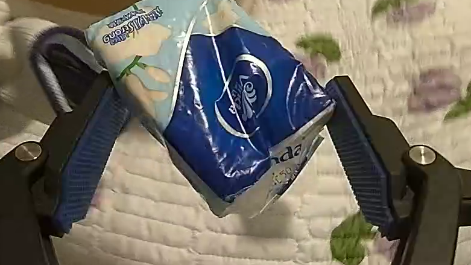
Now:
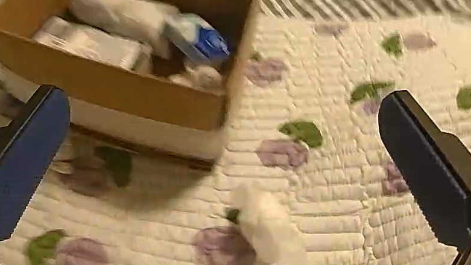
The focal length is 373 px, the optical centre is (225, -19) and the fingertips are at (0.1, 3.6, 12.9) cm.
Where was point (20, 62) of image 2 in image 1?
out of view
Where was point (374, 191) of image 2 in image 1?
[398, 108]
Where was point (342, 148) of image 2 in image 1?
[362, 62]
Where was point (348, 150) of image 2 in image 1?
[369, 64]
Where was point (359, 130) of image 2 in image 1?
[381, 42]
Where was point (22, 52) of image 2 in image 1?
out of view
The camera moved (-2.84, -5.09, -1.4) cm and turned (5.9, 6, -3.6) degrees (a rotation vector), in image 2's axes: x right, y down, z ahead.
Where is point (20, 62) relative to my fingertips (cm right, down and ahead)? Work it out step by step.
Match in image 1: out of view, so can't triangulate
Depth: about 26.8 cm
Right of the camera: about -16.8 cm
Down from the camera: about 6.7 cm
Offset = (right, down, depth) - fingertips = (-16.8, 6.7, 26.8) - (0.1, 3.6, 12.9) = (-16.9, 3.1, 13.9) cm
Would closing now pinch that exact spot? no
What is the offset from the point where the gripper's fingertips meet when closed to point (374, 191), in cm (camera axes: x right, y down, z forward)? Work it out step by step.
Match in image 1: (398, 108)
Lens distortion: too large to triangulate
Depth: about 25.9 cm
Right of the camera: about 12.5 cm
Down from the camera: about 17.7 cm
Offset = (right, down, depth) - fingertips = (12.5, 17.7, 25.9) - (0.1, 3.6, 12.9) = (12.4, 14.1, 13.0) cm
Would closing now pinch that exact spot? no
